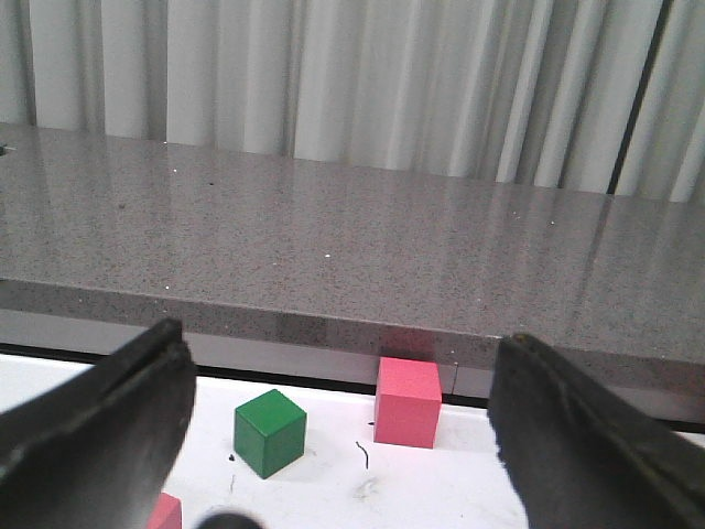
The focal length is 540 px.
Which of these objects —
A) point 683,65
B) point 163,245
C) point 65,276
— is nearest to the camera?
point 65,276

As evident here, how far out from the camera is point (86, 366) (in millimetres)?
605

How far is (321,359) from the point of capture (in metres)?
0.602

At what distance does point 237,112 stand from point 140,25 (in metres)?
0.247

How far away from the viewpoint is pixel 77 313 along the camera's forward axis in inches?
23.25

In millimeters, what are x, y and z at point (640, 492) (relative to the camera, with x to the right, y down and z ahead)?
(37, 32, 69)

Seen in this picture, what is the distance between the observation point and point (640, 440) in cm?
7.2

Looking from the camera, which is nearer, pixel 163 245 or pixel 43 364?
pixel 43 364

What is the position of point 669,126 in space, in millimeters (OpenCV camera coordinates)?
(650, -234, 1121)

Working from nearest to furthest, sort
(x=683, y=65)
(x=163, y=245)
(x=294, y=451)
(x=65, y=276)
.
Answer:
(x=294, y=451) → (x=65, y=276) → (x=163, y=245) → (x=683, y=65)

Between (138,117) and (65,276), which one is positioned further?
(138,117)

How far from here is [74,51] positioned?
111.0cm

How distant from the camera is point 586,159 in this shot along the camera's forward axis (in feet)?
3.769

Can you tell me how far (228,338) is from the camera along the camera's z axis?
1.954 feet

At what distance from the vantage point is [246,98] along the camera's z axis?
44.08 inches

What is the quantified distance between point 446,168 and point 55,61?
2.737ft

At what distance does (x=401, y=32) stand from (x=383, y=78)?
9.5 centimetres

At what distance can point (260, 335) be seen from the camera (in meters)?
0.588

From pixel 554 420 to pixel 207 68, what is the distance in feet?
3.729

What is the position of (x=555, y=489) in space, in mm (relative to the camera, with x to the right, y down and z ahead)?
(33, 41, 89)

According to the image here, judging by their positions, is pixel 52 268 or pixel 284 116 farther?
pixel 284 116

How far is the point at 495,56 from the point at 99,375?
1120 mm

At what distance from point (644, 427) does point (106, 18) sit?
1207 mm
